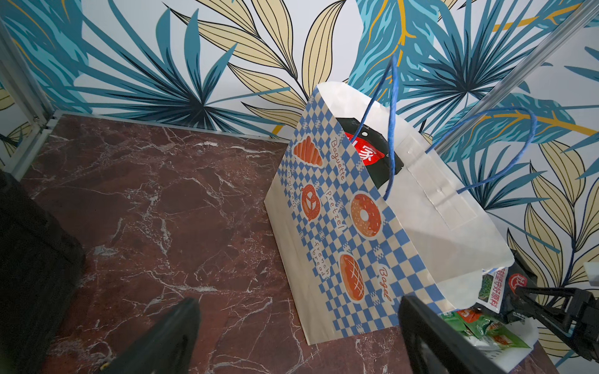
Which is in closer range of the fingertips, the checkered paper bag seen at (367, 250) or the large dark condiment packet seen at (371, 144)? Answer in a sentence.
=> Of the large dark condiment packet seen at (371, 144) and the checkered paper bag, the fingertips are closer to the checkered paper bag.
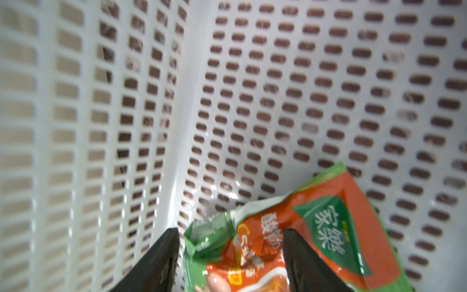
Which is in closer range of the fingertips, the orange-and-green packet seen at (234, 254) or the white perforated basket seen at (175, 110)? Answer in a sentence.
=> Of the white perforated basket and the orange-and-green packet, the fingertips are closer to the orange-and-green packet.
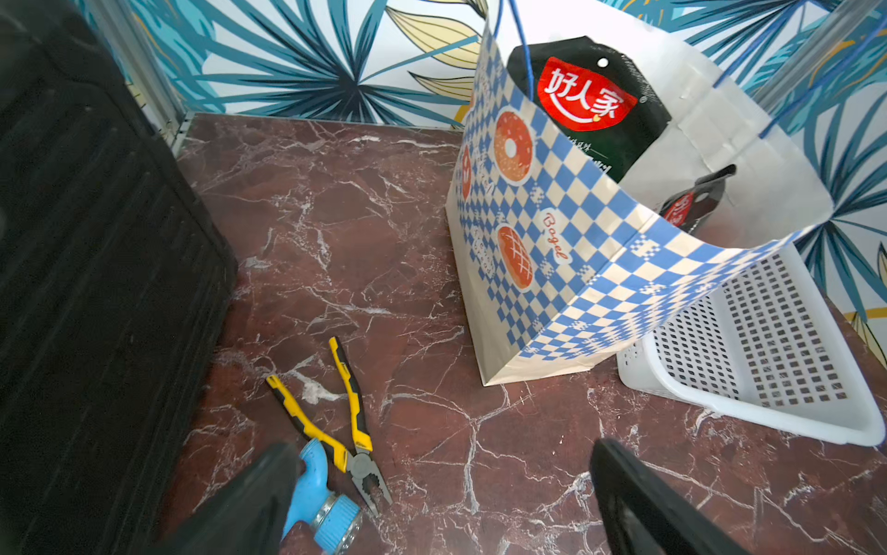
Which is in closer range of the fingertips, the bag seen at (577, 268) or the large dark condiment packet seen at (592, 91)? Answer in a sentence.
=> Of the large dark condiment packet seen at (592, 91) and the bag seen at (577, 268), the fingertips are closer to the bag.
